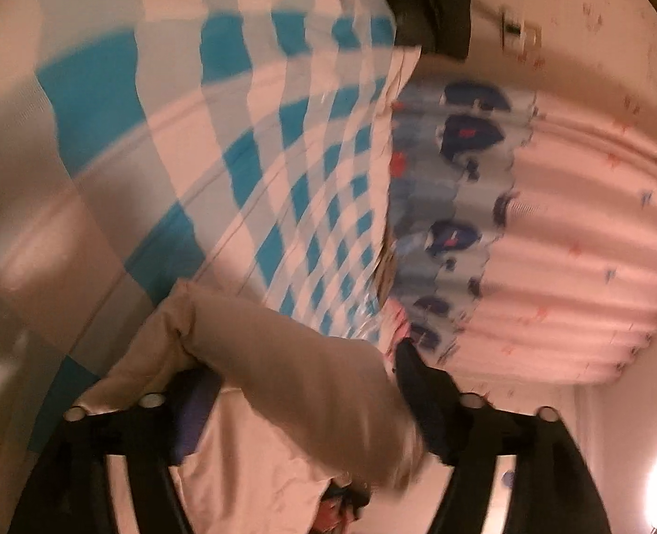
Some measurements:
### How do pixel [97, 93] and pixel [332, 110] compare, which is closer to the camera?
I'd say pixel [97, 93].

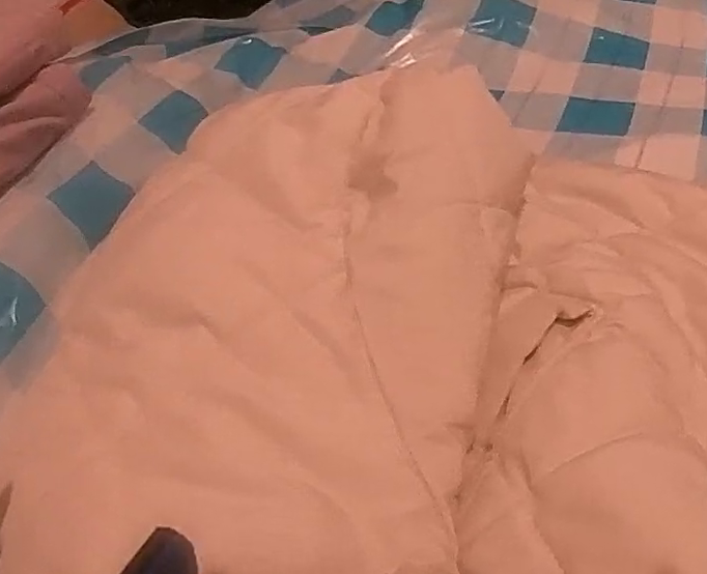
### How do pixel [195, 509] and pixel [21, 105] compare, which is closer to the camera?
I'd say pixel [195, 509].

